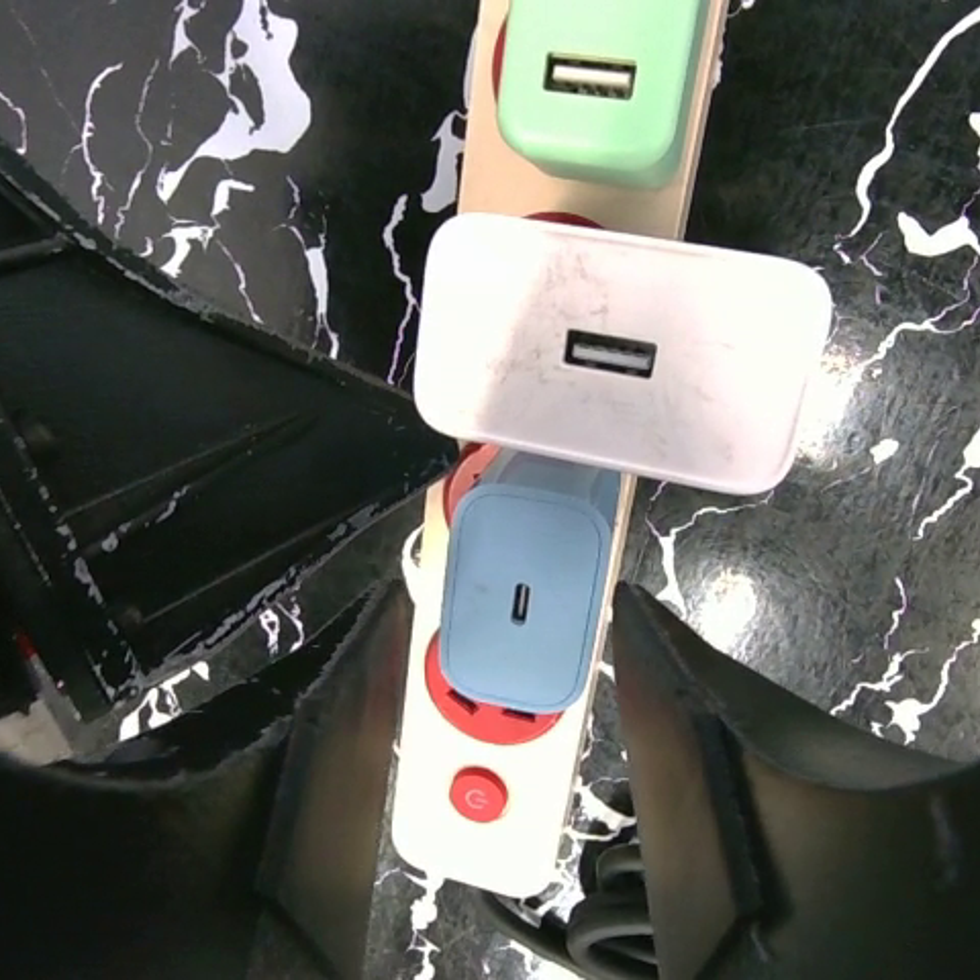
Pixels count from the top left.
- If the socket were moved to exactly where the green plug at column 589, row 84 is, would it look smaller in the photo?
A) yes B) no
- B) no
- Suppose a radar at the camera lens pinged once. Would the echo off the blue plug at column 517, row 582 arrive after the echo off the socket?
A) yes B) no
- B) no
